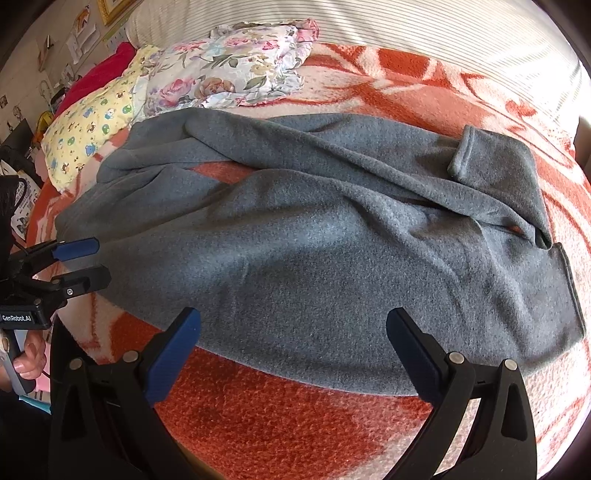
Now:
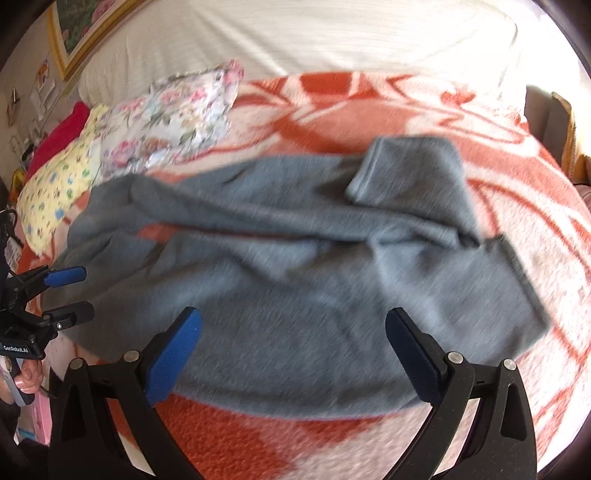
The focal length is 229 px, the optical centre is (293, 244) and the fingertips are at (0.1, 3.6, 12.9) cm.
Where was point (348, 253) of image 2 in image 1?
[458, 225]
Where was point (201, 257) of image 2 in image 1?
[303, 200]
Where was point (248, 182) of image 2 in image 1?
[343, 136]
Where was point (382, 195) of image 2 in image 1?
[480, 180]
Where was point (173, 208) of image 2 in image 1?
[253, 145]
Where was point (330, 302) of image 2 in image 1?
[447, 270]
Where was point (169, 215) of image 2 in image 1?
[245, 152]
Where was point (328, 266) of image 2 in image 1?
[447, 234]
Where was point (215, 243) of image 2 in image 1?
[331, 185]
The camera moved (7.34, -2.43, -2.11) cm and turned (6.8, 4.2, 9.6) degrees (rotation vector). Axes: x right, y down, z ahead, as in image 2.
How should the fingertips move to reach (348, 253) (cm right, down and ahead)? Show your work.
Match in image 1: (458, 225)
Lens distortion: too large to triangulate
Estimated depth ≈ 17.4 cm
Right of the camera = (x − centre x) × depth ÷ focal length = (348 − 293) × 17.4 ÷ 229 = 4.2 cm
Down from the camera = (y − centre y) × depth ÷ focal length = (253 − 244) × 17.4 ÷ 229 = 0.7 cm
Offset = (right, down, depth) − fingertips = (4.2, 0.7, 17.4) − (0.1, 3.6, 12.9) = (4.1, -2.9, 4.5) cm
Would the fingertips close on that exact spot? no
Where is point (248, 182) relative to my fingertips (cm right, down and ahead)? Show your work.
Match in image 1: (343, 136)
Lens distortion: too large to triangulate
Estimated depth ≈ 26.3 cm
Right of the camera ≈ -5.4 cm
Down from the camera ≈ -7.4 cm
Offset = (right, down, depth) − fingertips = (-5.4, -7.4, 26.3) − (0.1, 3.6, 12.9) = (-5.5, -11.0, 13.4) cm
Would the fingertips close on that exact spot? no
